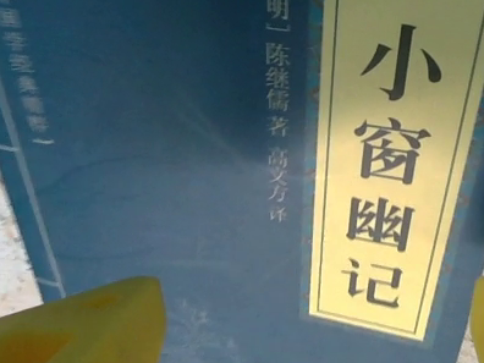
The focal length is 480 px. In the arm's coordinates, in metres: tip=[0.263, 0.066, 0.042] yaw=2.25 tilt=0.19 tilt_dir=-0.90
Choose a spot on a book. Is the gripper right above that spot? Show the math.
Book: pixel (161, 69)
Where the gripper would land: (335, 221)
Error right in the picture ≈ -0.039 m
Error up in the picture ≈ 0.036 m
Picture right, in the arm's axes = (cos(yaw), sin(yaw)) = (cos(2.25), sin(2.25)) = (-0.628, 0.778)
Picture up, in the arm's axes = (-sin(yaw), cos(yaw)) = (-0.778, -0.628)
Move = error right · picture right + error up · picture up = -0.039 · (-0.628, 0.778) + 0.036 · (-0.778, -0.628) = (-0.004, -0.053) m
Target = tip + move = (0.263, 0.066) + (-0.004, -0.053) = (0.259, 0.013) m
Length of the move = √((-0.004)² + (-0.053)²) = 0.053 m
Lined up (within 0.02 m)? 0.053 ≥ 0.02, so no
